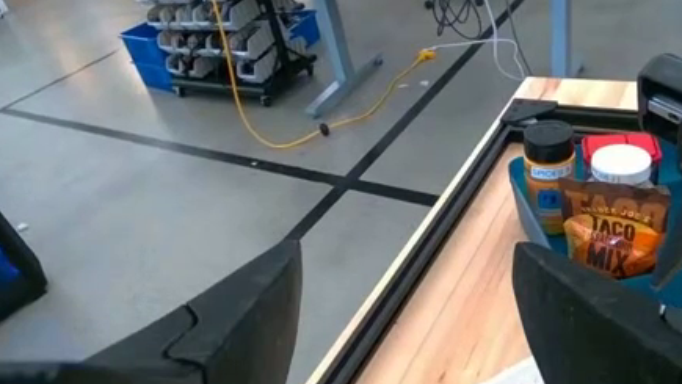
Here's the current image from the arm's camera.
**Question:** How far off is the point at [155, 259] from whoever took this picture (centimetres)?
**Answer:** 207.1

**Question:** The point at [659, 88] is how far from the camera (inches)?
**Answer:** 9.8

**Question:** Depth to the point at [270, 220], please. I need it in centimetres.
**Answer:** 209.8

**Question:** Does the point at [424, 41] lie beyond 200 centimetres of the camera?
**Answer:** Yes

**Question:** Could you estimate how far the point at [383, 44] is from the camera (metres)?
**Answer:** 3.347

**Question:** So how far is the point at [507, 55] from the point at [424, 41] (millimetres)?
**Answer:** 628

